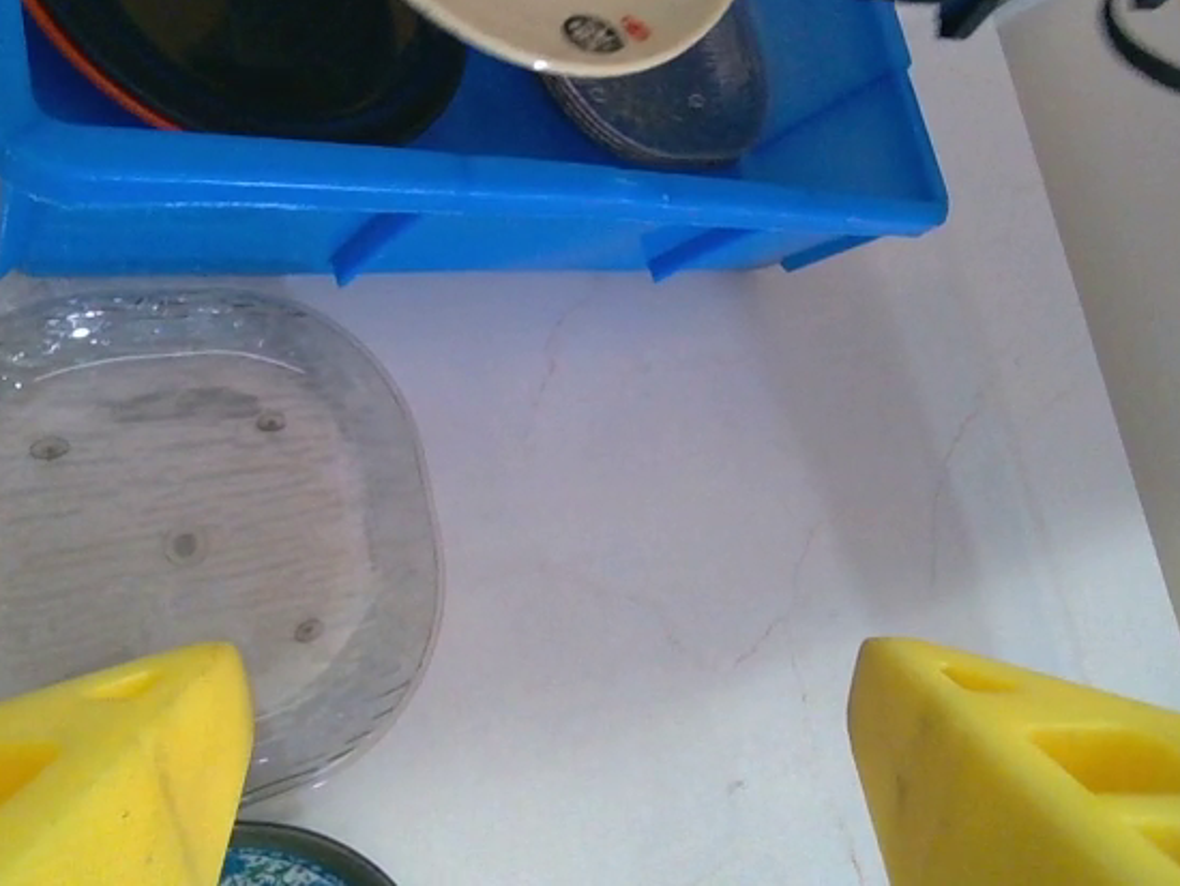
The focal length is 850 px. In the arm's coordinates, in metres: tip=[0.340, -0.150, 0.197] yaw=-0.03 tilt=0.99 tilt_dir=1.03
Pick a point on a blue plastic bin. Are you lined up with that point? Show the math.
Blue plastic bin: pixel (498, 189)
Where the gripper would land if lowered vertically: (162, 691)
Gap right in the image ≈ 0.042 m
Gap up in the image ≈ 0.120 m
Image right, in the arm's axes = (cos(yaw), sin(yaw)) = (cos(-0.03), sin(-0.03)) = (1.000, -0.030)
Image up, in the arm's axes = (-sin(yaw), cos(yaw)) = (0.030, 1.000)
Move = gap right × image right + gap up × image up = 0.042 × (1.000, -0.030) + 0.120 × (0.030, 1.000) = (0.046, 0.119) m
Target = tip + move = (0.340, -0.150) + (0.046, 0.119) = (0.386, -0.031) m
Distance to move = √(0.046² + 0.119²) = 0.128 m
Lined up (within 0.02 m)? 0.128 ≥ 0.02, so no
